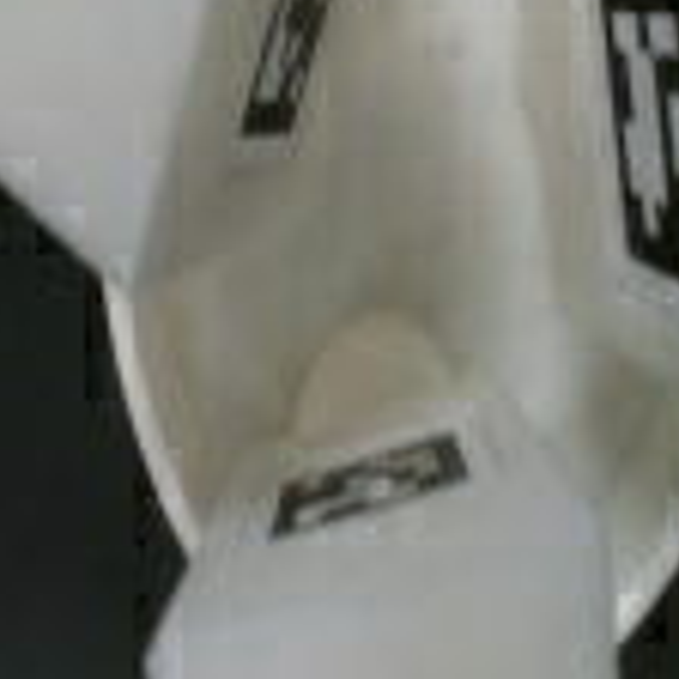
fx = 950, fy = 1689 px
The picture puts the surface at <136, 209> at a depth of 0.083 meters.
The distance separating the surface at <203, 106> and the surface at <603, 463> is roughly 0.102 meters.
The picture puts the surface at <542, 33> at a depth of 0.148 meters.
